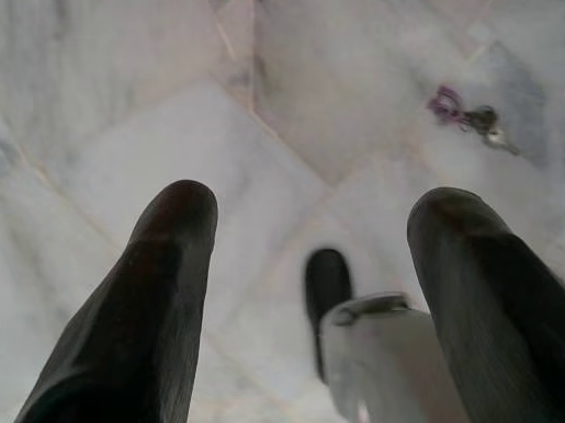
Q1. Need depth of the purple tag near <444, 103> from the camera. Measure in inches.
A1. 25.9 inches

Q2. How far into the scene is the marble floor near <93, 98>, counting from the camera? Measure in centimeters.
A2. 69.1 centimeters

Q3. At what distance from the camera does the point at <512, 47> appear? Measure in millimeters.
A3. 658 millimeters

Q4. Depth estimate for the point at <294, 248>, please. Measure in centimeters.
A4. 66.6 centimeters

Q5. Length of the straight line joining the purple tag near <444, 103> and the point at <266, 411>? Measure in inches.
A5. 20.9 inches

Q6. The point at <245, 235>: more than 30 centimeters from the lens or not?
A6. yes

